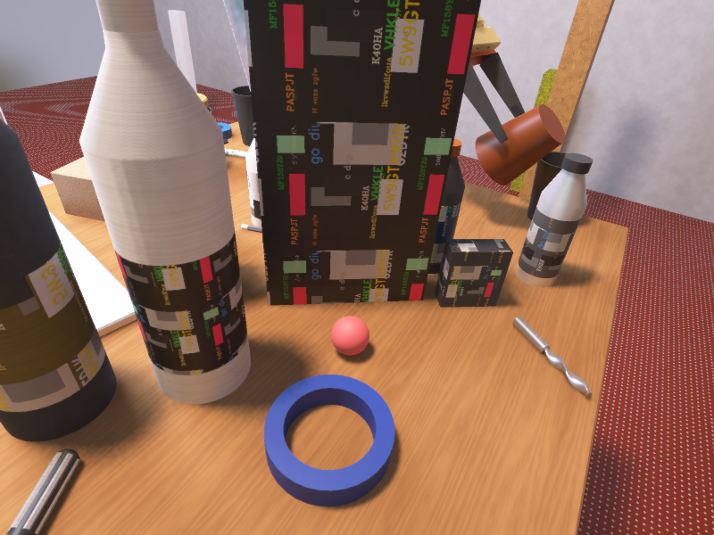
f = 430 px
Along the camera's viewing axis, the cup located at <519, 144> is 59.3 cm out.
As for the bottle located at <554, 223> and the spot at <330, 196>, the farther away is the bottle located at <554, 223>.
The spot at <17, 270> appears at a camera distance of 27.7 cm.
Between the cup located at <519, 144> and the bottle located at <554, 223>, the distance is 14.2 cm.
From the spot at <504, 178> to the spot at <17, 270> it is 57.9 cm.
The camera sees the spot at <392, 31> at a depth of 35.0 cm.
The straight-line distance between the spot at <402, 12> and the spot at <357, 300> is 30.0 cm.
